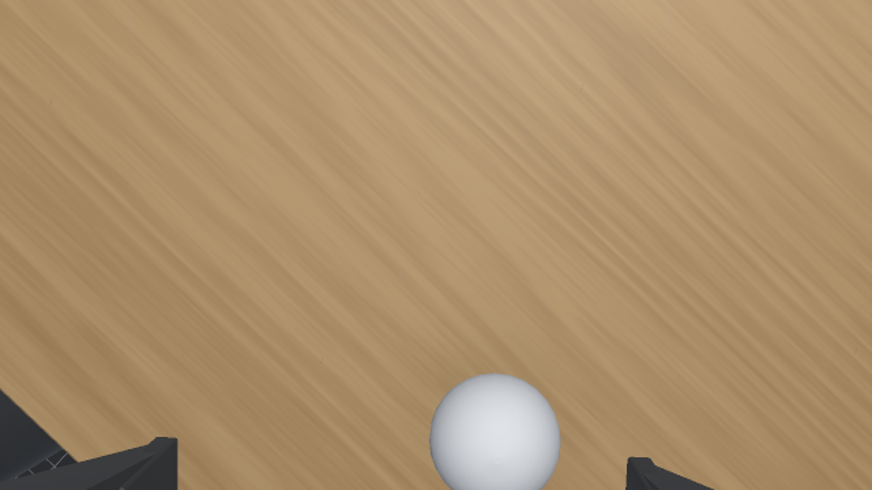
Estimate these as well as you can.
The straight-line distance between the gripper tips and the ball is 20.3cm.
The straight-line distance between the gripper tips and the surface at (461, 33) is 30.2cm.
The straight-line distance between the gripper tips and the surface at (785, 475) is 33.5cm.
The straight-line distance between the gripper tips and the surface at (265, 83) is 30.4cm.
